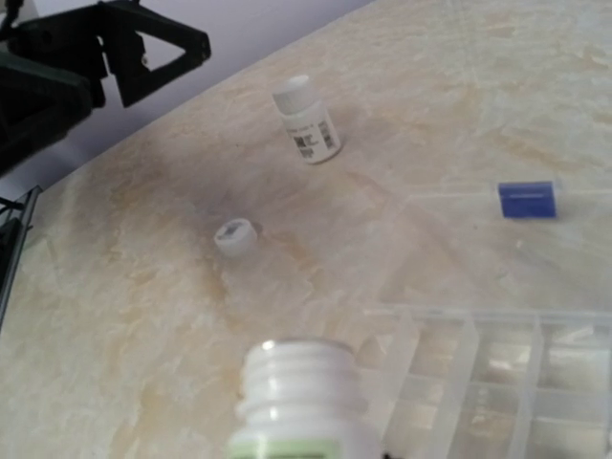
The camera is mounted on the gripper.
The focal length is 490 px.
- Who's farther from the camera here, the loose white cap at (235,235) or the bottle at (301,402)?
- The loose white cap.
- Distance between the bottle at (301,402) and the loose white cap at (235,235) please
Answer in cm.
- 22.5 cm.
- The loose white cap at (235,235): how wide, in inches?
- 1.0 in.
